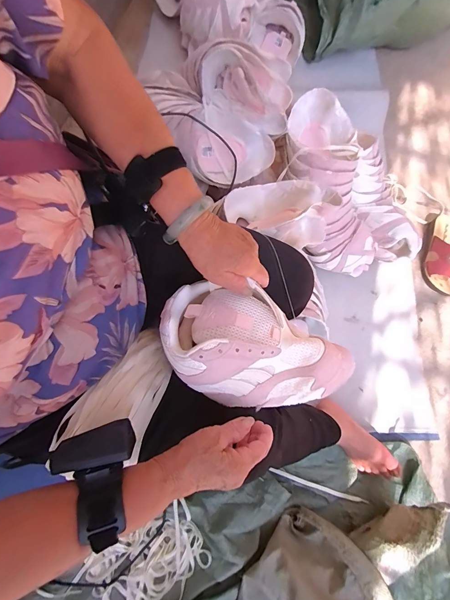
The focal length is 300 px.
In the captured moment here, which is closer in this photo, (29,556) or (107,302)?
(29,556)

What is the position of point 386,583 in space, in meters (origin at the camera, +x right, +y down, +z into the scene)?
(0.295, 0.517, 0.564)

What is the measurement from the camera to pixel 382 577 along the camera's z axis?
56.6 cm

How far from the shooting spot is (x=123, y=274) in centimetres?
36.0

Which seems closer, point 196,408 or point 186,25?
point 196,408

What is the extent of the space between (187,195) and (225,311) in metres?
0.136

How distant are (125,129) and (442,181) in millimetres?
1016

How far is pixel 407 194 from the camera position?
2.945 ft

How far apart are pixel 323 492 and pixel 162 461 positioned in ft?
1.765

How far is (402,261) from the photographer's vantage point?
803mm

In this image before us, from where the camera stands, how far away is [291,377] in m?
0.360

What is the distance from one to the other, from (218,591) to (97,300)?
66.3 centimetres

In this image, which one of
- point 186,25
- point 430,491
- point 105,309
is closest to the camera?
point 105,309

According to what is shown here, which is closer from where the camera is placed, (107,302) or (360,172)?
(107,302)

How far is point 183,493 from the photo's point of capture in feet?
0.946

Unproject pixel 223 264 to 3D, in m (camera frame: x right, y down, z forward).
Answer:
(-0.002, -0.037, 0.316)

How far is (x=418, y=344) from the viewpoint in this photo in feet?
2.602

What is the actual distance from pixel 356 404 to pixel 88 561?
674 millimetres

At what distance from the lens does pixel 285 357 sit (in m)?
0.358

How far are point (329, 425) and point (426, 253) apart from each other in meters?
0.550

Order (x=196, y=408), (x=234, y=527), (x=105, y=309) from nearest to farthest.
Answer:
(x=105, y=309) < (x=196, y=408) < (x=234, y=527)

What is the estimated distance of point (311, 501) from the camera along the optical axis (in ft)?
2.204

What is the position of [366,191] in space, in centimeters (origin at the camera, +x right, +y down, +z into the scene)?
(34.6, -26.6, 73.9)
